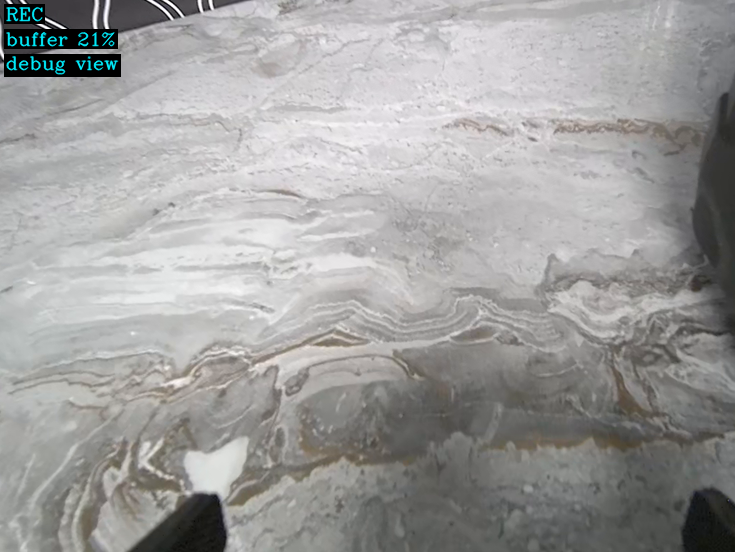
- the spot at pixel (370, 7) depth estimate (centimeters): 32.1
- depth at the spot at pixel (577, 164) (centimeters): 19.8
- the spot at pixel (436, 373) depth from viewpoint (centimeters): 16.7
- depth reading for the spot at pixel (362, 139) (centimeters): 24.6
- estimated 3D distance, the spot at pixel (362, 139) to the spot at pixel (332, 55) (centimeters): 8.3
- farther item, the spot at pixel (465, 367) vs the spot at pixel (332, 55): spot at pixel (332, 55)
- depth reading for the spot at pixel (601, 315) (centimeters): 15.8
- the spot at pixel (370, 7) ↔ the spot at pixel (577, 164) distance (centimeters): 19.6
